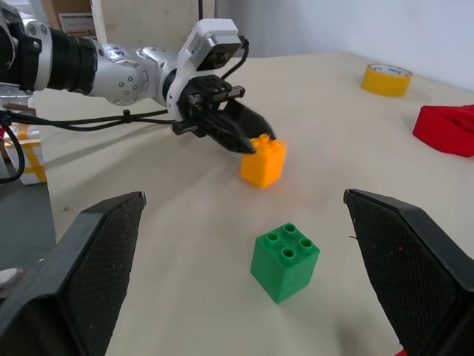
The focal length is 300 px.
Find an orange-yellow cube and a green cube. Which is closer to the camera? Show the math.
Orange-yellow cube: at (263, 162), depth ≈ 28.5 cm
Green cube: at (285, 262), depth ≈ 18.5 cm
Compare the depths: 18.5 < 28.5
Closer: green cube
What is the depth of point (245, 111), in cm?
32.2
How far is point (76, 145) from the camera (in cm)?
34.8
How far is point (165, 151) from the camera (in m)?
0.348
